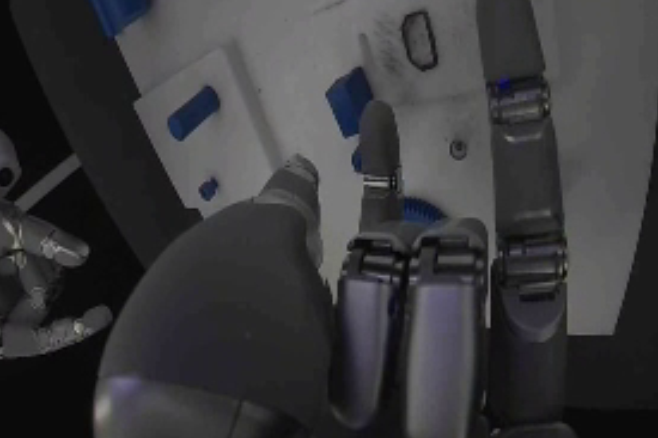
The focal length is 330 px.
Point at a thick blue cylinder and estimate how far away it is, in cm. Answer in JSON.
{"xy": [204, 104], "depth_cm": 21.6}
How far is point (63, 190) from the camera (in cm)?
126.9
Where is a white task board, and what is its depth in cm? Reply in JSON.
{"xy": [235, 147], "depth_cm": 24.3}
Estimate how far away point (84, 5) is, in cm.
28.4
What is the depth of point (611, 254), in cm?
14.7
